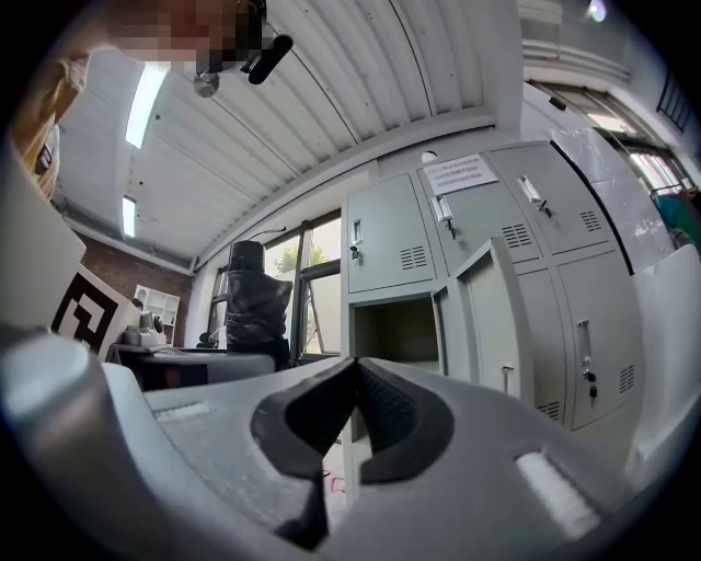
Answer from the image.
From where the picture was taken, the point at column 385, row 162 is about 51.6 inches away.
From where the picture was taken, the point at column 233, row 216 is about 86.0 inches away.
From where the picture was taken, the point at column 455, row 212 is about 16.7 inches away.
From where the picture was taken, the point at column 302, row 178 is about 64.1 inches away.
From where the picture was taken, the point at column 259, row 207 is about 77.7 inches away.
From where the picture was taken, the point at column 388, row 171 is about 49.5 inches away.
